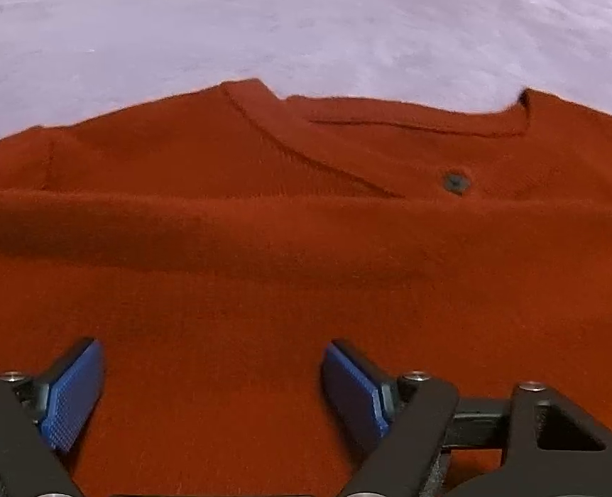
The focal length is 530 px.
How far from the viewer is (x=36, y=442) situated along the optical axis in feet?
0.236

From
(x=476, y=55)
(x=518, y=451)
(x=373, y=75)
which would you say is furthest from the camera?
(x=476, y=55)

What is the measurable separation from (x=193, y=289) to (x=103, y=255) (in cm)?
3.4

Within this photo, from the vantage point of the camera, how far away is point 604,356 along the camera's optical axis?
0.167 m

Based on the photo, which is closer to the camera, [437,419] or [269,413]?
[437,419]

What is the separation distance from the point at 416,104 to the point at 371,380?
19.1 centimetres

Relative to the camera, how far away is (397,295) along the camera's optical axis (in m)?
0.176

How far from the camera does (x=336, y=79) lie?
304 mm

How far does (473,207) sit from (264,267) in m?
0.088

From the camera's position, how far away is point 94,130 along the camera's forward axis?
22.4cm

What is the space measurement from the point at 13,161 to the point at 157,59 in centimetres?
13.4

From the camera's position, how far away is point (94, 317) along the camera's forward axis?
0.520 ft

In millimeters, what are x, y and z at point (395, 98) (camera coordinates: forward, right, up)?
(296, 53, 85)

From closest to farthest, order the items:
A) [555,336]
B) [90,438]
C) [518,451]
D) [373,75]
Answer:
1. [518,451]
2. [90,438]
3. [555,336]
4. [373,75]

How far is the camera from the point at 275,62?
31.0 centimetres

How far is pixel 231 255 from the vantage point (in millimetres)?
174

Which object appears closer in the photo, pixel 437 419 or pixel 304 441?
pixel 437 419

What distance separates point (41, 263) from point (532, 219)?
0.187 meters

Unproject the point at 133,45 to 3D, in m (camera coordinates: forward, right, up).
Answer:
(0.313, -0.109, 0.133)

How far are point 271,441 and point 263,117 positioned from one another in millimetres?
152

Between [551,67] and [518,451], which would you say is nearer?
[518,451]

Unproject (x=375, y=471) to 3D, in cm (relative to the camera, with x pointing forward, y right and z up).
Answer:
(7.5, 1.1, -3.3)

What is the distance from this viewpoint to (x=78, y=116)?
25.6 centimetres
